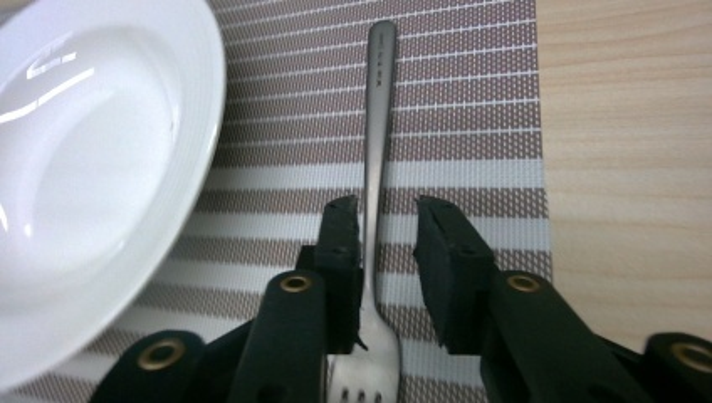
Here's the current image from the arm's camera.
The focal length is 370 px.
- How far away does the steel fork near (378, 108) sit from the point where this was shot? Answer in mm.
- 158 millimetres
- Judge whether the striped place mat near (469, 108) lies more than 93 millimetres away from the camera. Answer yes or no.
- yes
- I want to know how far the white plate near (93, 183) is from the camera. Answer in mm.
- 191 millimetres
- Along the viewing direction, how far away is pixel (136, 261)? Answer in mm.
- 137 millimetres
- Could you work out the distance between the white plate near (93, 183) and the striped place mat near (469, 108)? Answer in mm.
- 192 millimetres
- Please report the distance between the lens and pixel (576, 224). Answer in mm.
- 124 millimetres
